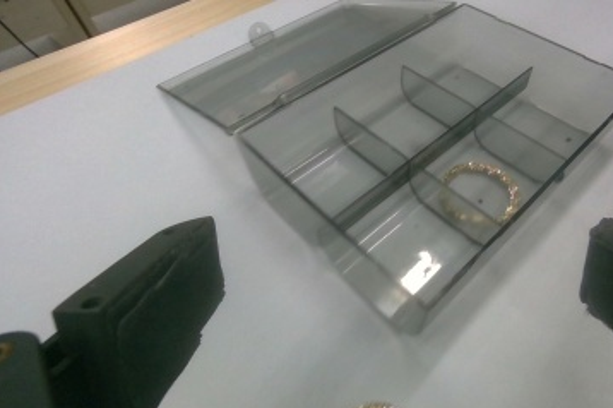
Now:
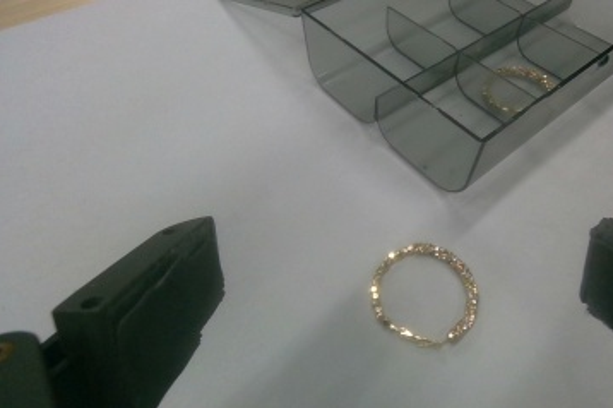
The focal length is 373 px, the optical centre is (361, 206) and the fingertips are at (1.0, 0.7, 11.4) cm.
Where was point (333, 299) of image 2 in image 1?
out of view
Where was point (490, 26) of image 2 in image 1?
[447, 115]
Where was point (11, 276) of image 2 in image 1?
out of view
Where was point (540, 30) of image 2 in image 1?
[495, 120]
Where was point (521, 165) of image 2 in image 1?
[485, 283]
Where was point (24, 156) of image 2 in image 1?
out of view
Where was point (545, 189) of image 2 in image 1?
[509, 315]
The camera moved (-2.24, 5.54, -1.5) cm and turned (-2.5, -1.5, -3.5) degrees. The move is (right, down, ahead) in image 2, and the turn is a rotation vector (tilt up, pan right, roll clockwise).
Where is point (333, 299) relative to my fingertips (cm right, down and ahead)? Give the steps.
In image 1: out of view, so can't triangulate
Depth ≈ 15.4 cm
Right of the camera = (x − centre x) × depth / focal length = (333 − 361) × 15.4 / 373 = -1.2 cm
Down from the camera = (y − centre y) × depth / focal length = (299 − 206) × 15.4 / 373 = 3.8 cm
Offset = (right, down, depth) − fingertips = (-1.2, 3.8, 15.4) − (1.0, 0.7, 11.4) = (-2.2, 3.1, 4.0) cm
Would the fingertips close on that exact spot? no
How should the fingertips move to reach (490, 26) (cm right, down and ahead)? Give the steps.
In image 1: (447, 115)
Lens distortion: small
With the camera's turn undone = (447, 115) rotated by (2.5, 1.5, 3.5) degrees = (464, 103)
Shift in y = 103 − 26 = 77 px
Pixels from centre = 103 − 206 = -103 px
Depth = (focal length × move down − pixels from centre × move ahead) / shift = (373 × 5.54 − (-103) × (-1.5)) / 77 = (2066.42 − 154.5) / 77 = 1911.92 / 77 = 24.8 cm
Right of the camera = (x − centre x) × depth / focal length = (490 − 361) × 24.8 / 373 = 8.6 cm
Down from the camera = (y − centre y) × depth / focal length = (26 − 206) × 24.8 / 373 = -12.0 cm
Offset = (right, down, depth) − fingertips = (8.6, -12.0, 24.8) − (1.0, 0.7, 11.4) = (7.6, -12.7, 13.4) cm
Would the fingertips close on that exact spot? no
